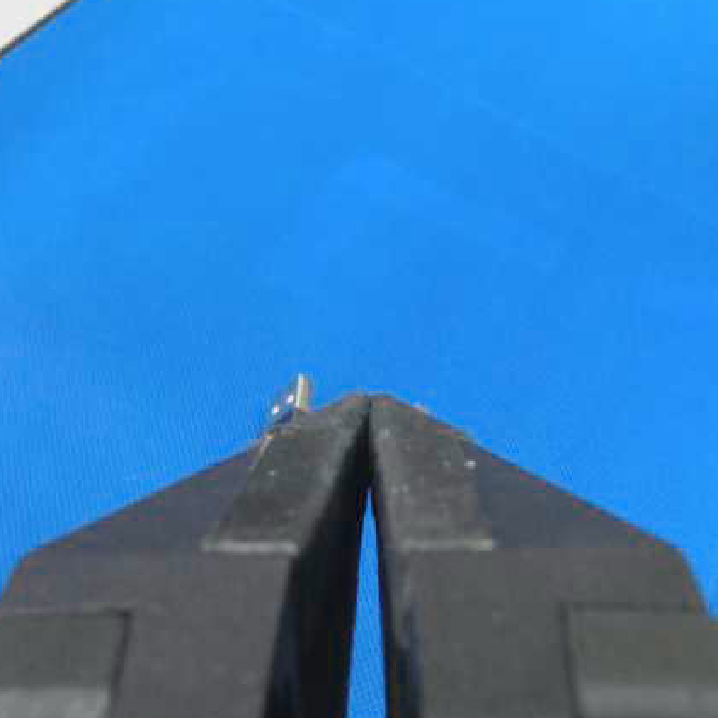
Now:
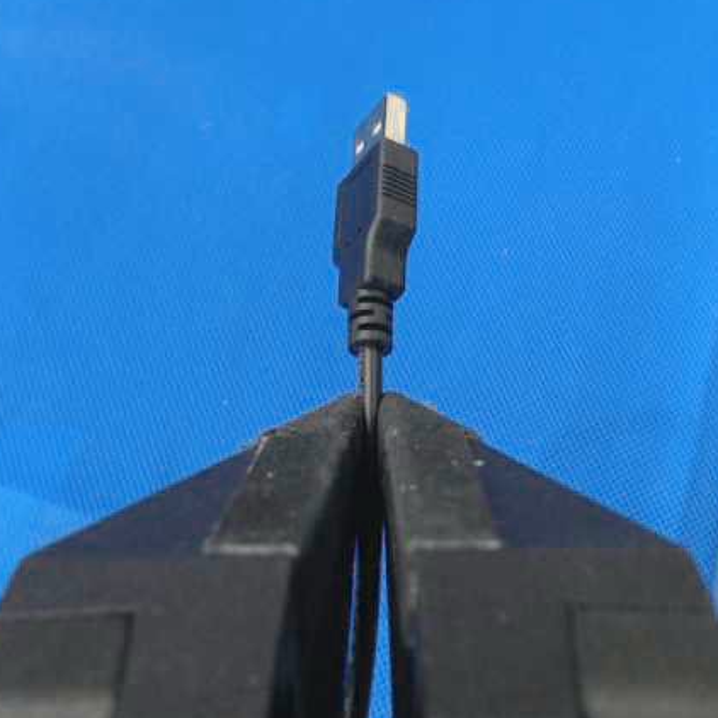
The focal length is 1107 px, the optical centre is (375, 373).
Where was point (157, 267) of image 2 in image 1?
hidden
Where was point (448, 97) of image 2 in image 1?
hidden
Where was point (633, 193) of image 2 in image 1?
hidden
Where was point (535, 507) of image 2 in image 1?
on the gripper
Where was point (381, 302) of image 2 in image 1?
moved
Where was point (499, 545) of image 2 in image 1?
on the gripper
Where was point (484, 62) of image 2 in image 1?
hidden
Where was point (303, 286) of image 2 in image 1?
hidden
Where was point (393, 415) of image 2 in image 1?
on the gripper
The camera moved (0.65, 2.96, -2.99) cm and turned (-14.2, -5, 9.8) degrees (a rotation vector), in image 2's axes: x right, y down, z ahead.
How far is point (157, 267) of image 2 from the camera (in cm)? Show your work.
In image 1: hidden, so can't triangulate
Estimated depth ≈ 26.3 cm
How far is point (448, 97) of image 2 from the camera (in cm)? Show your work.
In image 1: hidden, so can't triangulate
Estimated depth ≈ 29.0 cm
